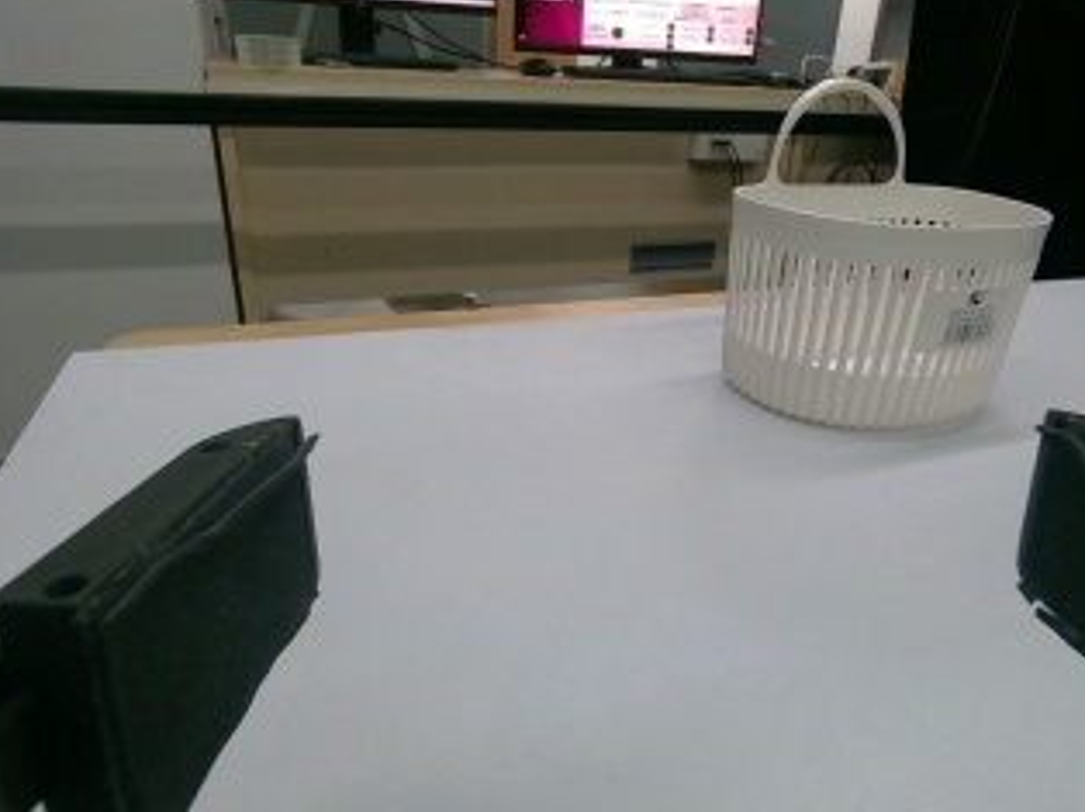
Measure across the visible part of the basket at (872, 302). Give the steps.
True size ~ 14.3 cm
Edges: (733, 215), (1016, 315)
Size in the image = sqrt((1016 - 733)**2 + (315 - 215)**2) = 300 px
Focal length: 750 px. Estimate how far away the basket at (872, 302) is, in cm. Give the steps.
Distance from the camera = focal length * true size / size in the image = 750 * 14.3 / 300 = 35.8 cm
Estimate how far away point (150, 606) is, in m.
0.06
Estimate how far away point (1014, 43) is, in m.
1.12
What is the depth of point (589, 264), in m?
1.64
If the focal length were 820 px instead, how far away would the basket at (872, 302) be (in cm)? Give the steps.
Distance from the camera = focal length * true size / size in the image = 820 * 14.3 / 300 = 39.1 cm
